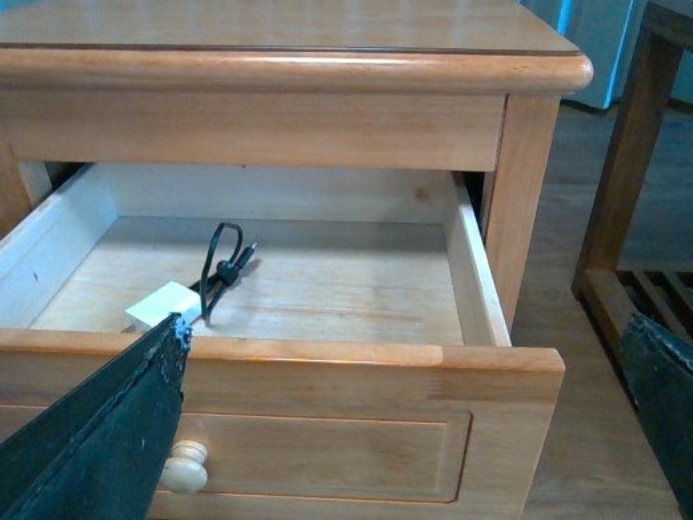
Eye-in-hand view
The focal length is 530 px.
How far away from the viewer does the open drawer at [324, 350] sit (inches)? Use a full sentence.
Relative to the camera, the open drawer at [324, 350] sits at a depth of 10 inches.

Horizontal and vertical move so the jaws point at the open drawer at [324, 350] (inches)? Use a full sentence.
For a straight-on approach to the open drawer at [324, 350], shift the end effector 1 inch to the left and 4 inches down.

